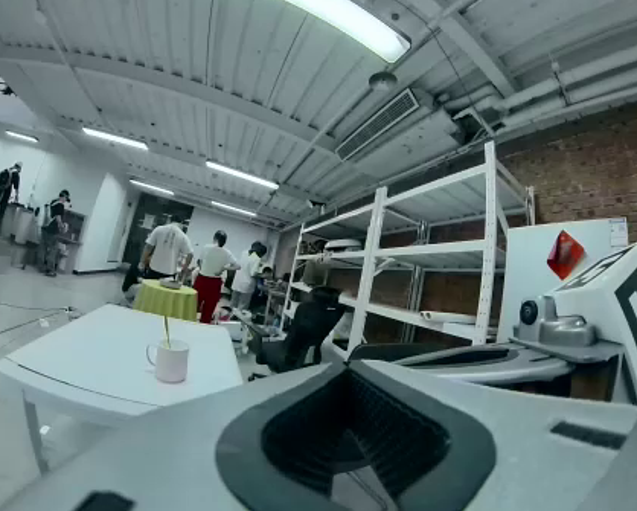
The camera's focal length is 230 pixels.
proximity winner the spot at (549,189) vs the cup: the cup
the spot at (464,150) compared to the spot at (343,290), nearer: the spot at (464,150)
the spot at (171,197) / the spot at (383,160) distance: 5.77 meters
